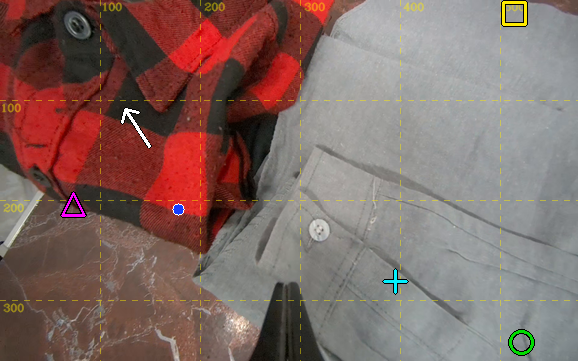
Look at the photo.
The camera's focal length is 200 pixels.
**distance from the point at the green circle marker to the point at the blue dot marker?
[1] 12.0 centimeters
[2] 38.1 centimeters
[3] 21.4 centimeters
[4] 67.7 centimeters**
3

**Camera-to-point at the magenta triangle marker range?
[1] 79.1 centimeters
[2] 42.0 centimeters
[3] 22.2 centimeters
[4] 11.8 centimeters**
4

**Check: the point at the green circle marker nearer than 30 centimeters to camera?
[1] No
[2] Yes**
2

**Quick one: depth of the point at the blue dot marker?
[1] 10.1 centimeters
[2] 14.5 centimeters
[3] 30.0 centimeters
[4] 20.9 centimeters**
1

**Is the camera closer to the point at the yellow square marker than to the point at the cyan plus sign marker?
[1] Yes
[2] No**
2

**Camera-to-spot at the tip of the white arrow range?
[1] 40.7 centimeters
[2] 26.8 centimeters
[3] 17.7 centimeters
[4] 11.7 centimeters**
4

